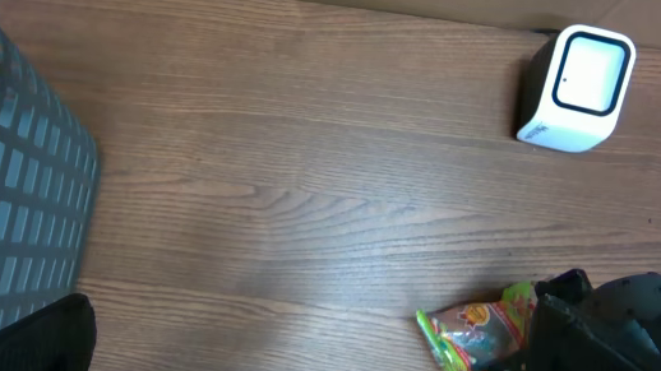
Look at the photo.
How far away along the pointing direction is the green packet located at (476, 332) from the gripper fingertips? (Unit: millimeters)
Measured along the approach axis, the fingertips are short of the green packet located at (476, 332) by 234 mm.
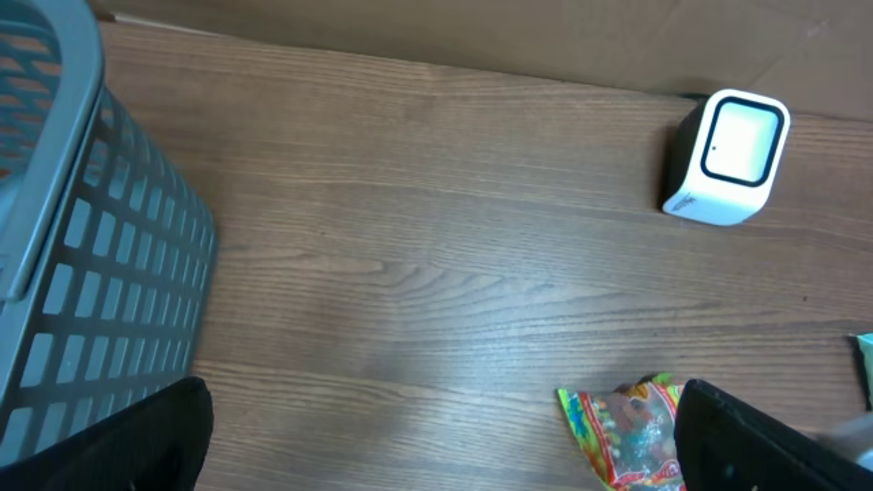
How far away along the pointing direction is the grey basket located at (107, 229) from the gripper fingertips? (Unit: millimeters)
Measured along the approach axis, the fingertips are short of the grey basket located at (107, 229) by 180 mm.
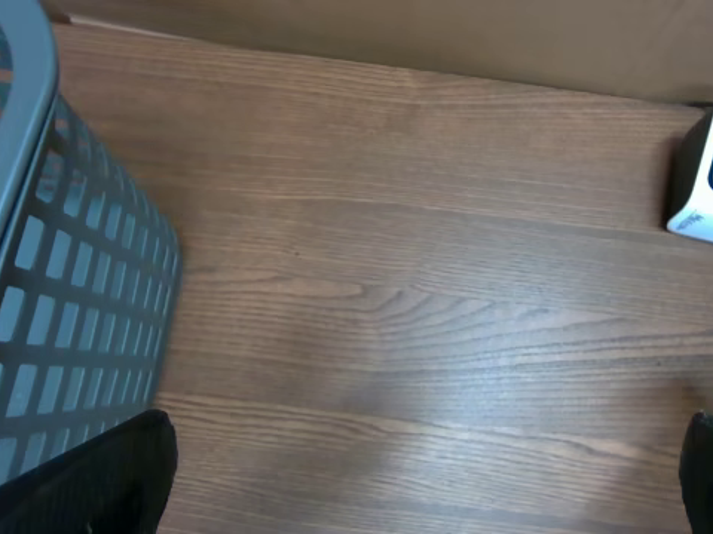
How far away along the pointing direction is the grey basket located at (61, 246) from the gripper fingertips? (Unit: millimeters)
Measured along the approach axis, the fingertips are short of the grey basket located at (61, 246) by 180 mm.
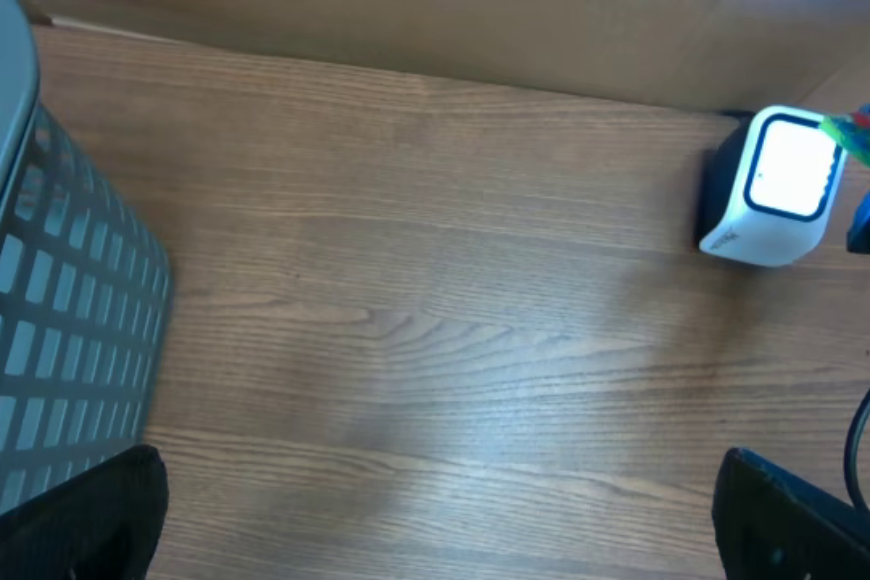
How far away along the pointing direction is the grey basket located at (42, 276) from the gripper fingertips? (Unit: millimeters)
Measured along the approach axis, the fingertips are short of the grey basket located at (42, 276) by 179 mm.
